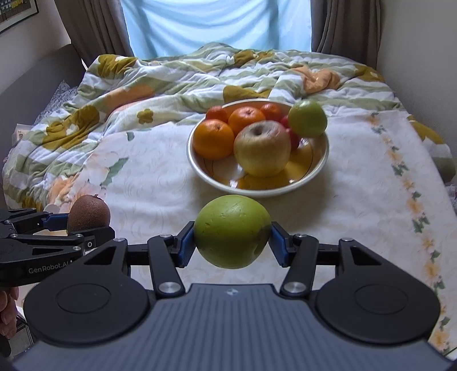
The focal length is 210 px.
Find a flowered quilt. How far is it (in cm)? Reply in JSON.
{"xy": [114, 142], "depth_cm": 37.9}
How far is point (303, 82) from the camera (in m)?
0.726
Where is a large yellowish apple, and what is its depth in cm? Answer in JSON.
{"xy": [262, 144], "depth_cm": 23.2}
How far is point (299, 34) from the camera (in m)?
1.173
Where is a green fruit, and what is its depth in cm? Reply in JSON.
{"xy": [232, 228], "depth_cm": 11.1}
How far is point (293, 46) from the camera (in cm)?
124.9
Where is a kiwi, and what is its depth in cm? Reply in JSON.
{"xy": [89, 211], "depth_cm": 16.0}
